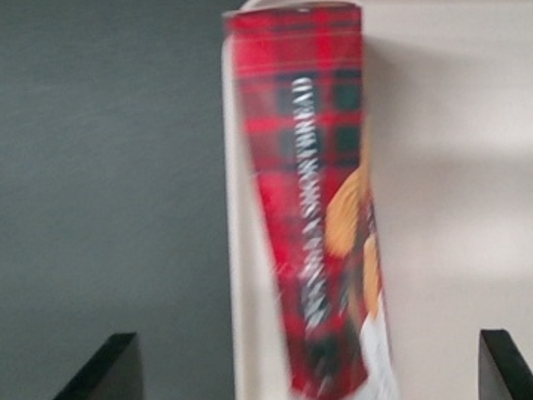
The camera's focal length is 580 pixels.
Prompt: How far does the box at column 316, row 189 lie from the point of view of this shot?
Response: about 191 mm

Prompt: is it lined up with the box at column 316, row 189 within 20 mm or not
(Y/N)
Response: N

